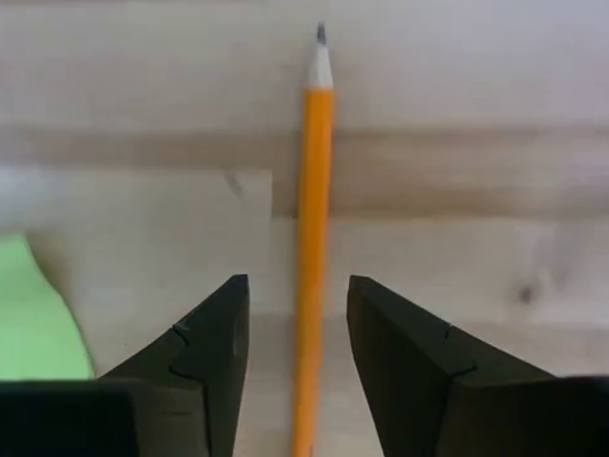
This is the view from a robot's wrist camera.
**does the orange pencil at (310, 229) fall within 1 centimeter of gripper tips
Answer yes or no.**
No.

